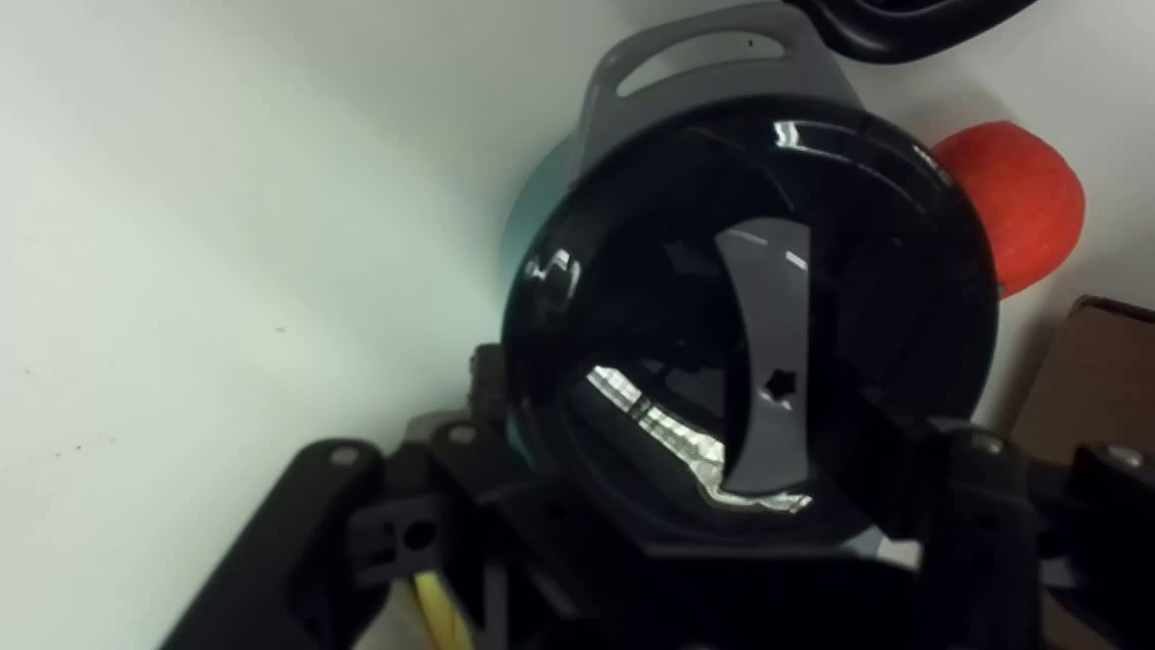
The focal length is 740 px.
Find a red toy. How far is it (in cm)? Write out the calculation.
Position in the image: (1025, 206)
Edge pixels: (986, 123), (1054, 270)
Span in the image = √((1054 − 986)² + (270 − 123)²) = 162 px
Physical span ≈ 4.6 cm
Distance = focal length × physical span / span in the image = 740 × 4.6 / 162 = 21.0 cm
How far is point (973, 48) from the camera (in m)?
0.234
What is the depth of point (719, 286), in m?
0.160
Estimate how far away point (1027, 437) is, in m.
0.242
